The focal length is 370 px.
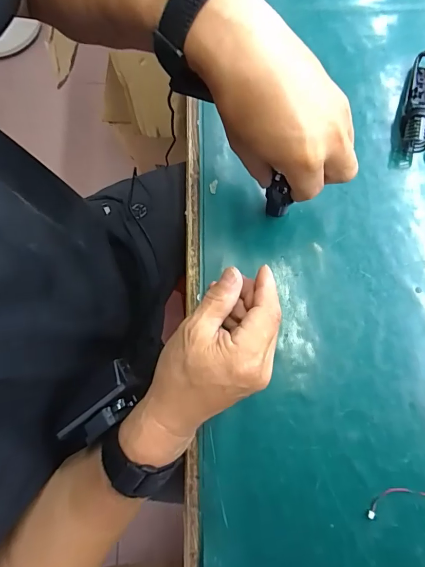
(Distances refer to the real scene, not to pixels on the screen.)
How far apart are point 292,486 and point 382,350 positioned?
13.8cm

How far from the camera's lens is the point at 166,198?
2.123 ft

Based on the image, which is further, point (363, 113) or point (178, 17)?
point (363, 113)

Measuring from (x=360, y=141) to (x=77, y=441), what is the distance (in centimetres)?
39.2

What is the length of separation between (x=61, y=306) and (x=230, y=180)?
19.4 cm

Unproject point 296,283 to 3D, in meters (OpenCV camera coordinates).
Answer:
(0.081, -0.001, 0.352)

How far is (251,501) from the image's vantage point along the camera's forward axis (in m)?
0.325

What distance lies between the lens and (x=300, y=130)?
0.214 metres

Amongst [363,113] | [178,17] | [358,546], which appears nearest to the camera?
[178,17]

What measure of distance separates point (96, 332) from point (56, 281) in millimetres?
70

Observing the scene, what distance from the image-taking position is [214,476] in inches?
13.11

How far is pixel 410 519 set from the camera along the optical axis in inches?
12.22

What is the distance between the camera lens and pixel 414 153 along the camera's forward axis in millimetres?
363

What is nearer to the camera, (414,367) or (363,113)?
(414,367)

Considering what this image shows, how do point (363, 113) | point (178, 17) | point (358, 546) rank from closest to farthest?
1. point (178, 17)
2. point (358, 546)
3. point (363, 113)

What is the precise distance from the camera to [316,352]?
340 mm

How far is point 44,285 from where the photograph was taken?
11.72 inches

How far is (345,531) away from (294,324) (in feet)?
0.549

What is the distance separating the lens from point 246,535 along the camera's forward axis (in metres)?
0.325

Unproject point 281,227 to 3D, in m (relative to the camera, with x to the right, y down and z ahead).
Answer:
(0.070, -0.057, 0.361)

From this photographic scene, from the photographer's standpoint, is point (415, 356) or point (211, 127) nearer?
point (415, 356)

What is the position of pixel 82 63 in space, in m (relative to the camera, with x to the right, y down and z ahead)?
(-0.391, -0.666, 1.092)

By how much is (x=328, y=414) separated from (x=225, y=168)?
25.4cm
